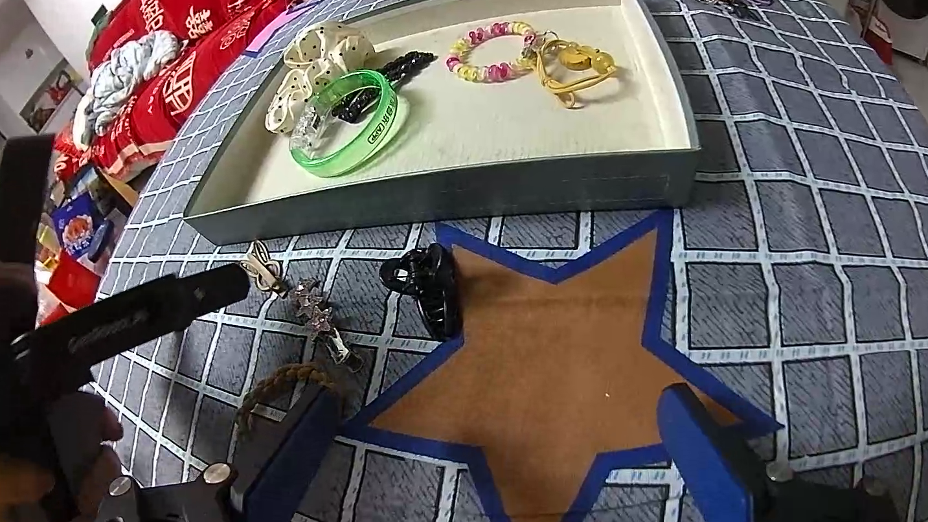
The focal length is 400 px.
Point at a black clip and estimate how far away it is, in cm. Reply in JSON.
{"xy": [422, 275], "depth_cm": 14.7}
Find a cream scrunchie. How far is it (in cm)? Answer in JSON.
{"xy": [321, 53], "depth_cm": 25.1}
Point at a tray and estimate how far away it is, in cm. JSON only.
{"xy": [473, 149], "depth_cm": 19.9}
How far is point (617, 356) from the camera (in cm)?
13.7
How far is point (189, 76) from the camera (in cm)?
98.6
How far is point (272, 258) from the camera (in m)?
0.205
